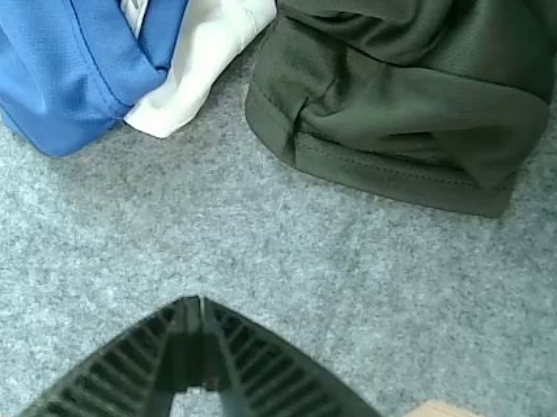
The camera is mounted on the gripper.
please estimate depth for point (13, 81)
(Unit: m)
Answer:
0.227
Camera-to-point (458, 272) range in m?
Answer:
0.243
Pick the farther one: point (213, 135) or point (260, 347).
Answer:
point (213, 135)
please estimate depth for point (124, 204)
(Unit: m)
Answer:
0.268
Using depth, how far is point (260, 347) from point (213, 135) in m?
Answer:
0.161
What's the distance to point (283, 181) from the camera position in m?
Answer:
0.254
